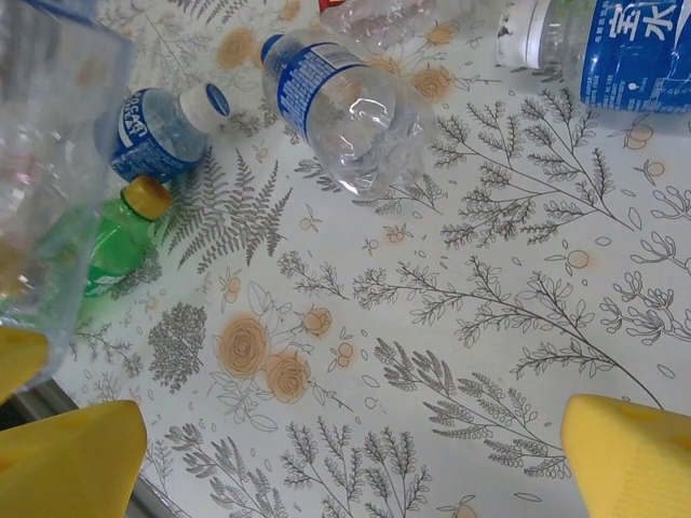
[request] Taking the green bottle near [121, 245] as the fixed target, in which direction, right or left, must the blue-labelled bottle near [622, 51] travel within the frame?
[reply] Left.
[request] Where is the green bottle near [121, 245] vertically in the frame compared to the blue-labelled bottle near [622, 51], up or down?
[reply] Down.
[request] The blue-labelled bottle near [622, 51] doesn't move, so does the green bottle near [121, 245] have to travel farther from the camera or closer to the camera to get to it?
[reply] Closer.
